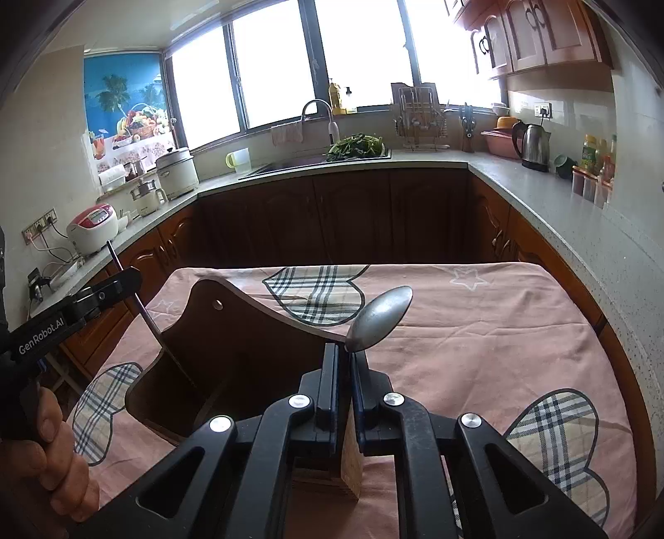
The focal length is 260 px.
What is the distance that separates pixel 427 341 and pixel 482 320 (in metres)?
0.09

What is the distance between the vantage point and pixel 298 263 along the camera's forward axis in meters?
1.42

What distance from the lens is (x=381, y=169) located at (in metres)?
1.03

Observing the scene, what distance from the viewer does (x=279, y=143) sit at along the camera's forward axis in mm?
1514

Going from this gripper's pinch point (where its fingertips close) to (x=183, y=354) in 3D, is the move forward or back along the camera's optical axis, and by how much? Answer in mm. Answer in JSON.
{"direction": "forward", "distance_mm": 20}

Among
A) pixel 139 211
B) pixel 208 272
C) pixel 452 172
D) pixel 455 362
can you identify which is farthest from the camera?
pixel 139 211

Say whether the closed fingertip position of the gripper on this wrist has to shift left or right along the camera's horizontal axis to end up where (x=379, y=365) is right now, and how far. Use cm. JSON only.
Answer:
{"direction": "right", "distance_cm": 4.6}

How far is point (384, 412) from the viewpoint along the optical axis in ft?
0.25

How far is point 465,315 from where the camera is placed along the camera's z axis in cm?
31.1

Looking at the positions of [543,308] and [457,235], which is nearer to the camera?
[543,308]

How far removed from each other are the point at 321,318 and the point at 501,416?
0.26 meters

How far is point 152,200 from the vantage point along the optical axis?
114.2cm

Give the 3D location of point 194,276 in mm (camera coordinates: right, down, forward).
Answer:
(-318, -17, 503)

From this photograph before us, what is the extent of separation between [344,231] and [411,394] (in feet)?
3.57

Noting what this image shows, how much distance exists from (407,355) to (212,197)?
4.523 feet

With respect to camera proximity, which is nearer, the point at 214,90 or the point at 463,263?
the point at 463,263

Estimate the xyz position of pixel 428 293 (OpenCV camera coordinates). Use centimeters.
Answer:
(13.3, 1.3, 36.0)

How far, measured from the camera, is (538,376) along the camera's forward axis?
0.21 metres

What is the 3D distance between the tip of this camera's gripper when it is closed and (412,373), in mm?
164

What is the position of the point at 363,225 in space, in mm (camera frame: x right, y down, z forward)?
(125, -285, 1216)

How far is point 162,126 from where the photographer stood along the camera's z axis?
4.905 feet

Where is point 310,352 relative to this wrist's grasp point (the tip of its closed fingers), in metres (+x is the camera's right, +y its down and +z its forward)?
(-0.015, -0.001, 0.000)

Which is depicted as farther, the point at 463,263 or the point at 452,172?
the point at 463,263

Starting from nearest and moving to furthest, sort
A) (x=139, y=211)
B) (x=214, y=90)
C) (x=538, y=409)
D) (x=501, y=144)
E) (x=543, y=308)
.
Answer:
1. (x=538, y=409)
2. (x=543, y=308)
3. (x=501, y=144)
4. (x=139, y=211)
5. (x=214, y=90)

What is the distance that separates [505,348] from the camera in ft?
0.83

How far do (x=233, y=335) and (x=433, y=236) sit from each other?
3.887 ft

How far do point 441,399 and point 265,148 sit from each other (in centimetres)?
181.3
